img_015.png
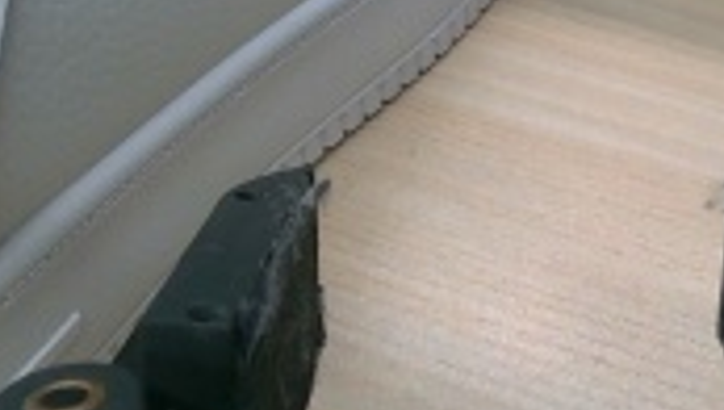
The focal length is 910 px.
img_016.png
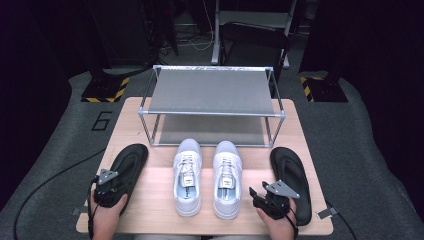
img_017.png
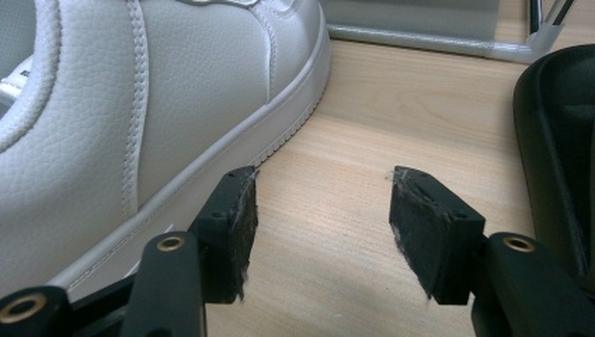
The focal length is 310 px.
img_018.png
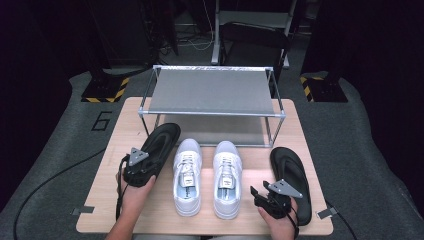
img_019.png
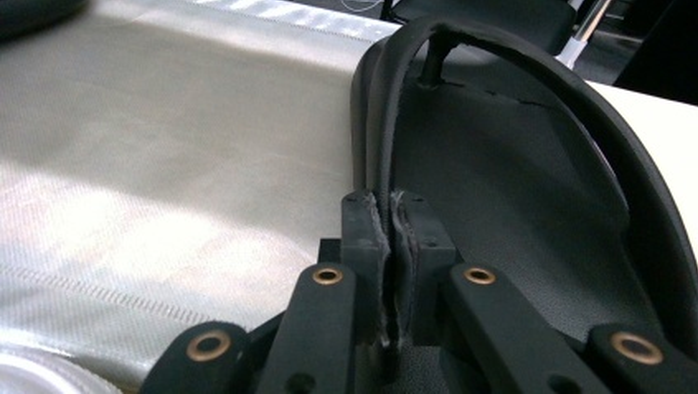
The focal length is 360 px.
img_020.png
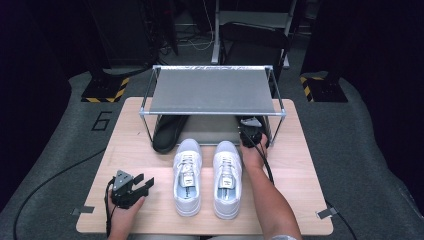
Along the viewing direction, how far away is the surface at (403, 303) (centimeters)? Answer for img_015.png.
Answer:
roughly 15 cm
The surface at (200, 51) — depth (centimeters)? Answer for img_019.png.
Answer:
roughly 24 cm
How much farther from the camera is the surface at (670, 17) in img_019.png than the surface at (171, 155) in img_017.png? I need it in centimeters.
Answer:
55 cm
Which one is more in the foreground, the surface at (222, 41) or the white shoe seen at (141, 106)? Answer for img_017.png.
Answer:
the white shoe seen at (141, 106)
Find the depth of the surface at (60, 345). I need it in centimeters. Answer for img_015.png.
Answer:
roughly 12 cm
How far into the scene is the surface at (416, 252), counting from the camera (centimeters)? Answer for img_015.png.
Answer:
roughly 15 cm
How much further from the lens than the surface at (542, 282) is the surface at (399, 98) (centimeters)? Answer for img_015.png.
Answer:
roughly 3 cm
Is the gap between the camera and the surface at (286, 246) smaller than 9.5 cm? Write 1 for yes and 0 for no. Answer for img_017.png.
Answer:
0
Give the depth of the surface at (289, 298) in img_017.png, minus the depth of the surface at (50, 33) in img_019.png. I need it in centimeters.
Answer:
-11 cm
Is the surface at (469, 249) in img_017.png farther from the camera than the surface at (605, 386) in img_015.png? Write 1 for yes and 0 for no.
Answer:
0
